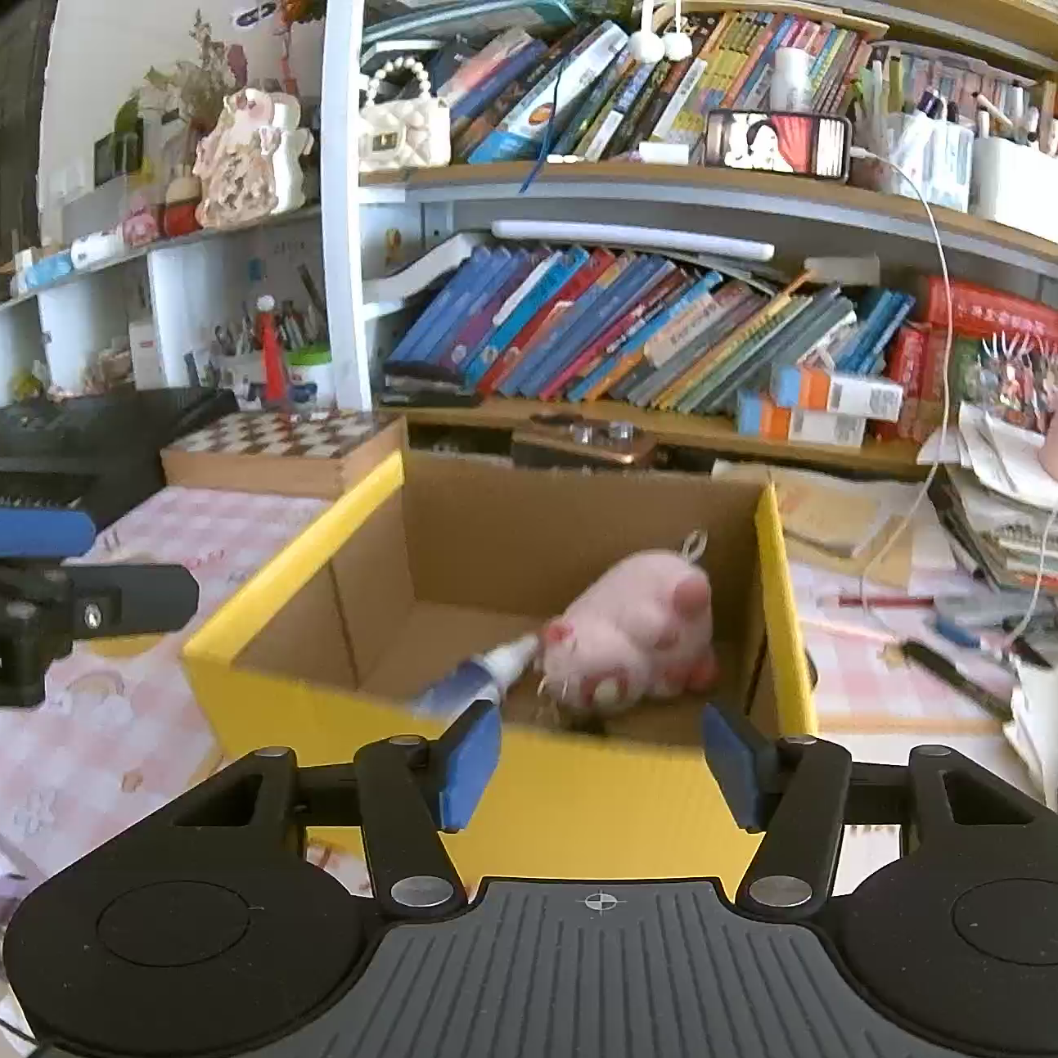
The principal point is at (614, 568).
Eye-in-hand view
in camera coordinates (x right, y forward, z up), what is the position of the pink toy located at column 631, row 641? use cm.

(1.4, 32.6, -4.0)

